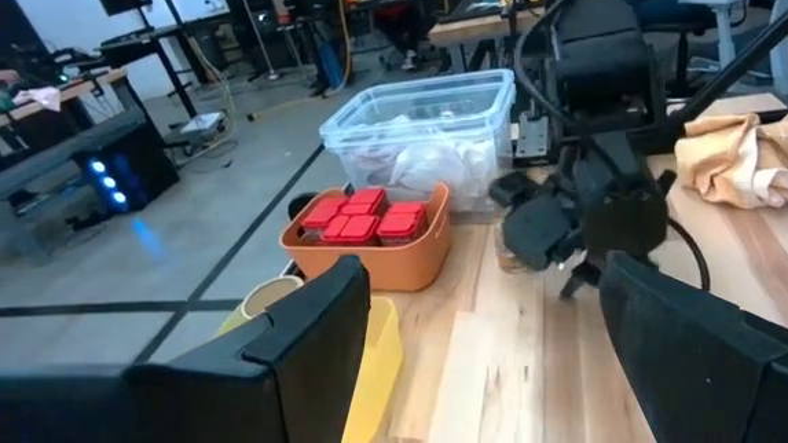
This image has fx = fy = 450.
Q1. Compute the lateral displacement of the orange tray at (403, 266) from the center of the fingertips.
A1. 57 mm left.

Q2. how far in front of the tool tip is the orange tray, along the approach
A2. 366 mm.

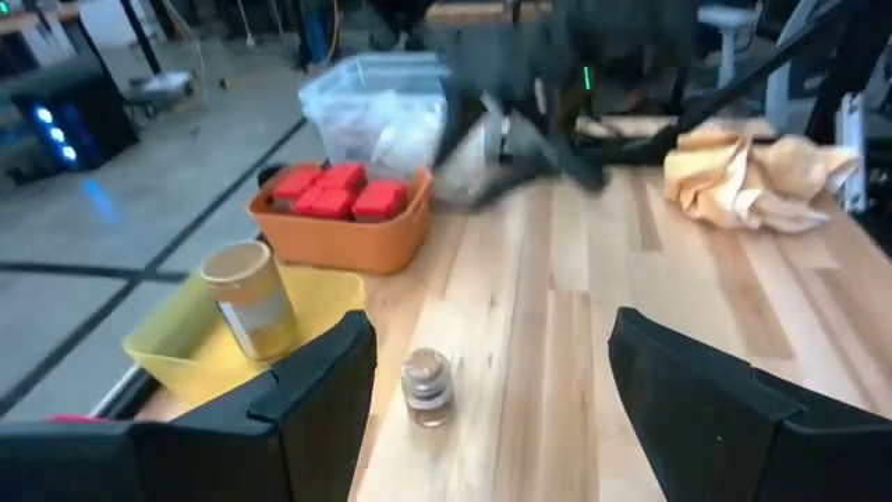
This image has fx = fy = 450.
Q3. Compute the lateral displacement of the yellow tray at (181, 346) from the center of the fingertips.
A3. 281 mm left.

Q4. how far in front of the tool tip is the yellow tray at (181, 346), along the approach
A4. 294 mm.

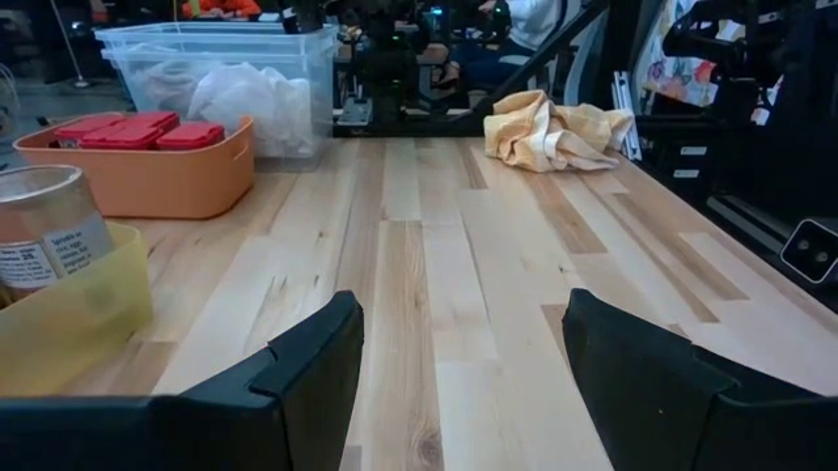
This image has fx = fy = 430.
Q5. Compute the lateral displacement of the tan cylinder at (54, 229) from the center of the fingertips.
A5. 226 mm left.

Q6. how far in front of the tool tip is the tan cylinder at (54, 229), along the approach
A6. 135 mm.

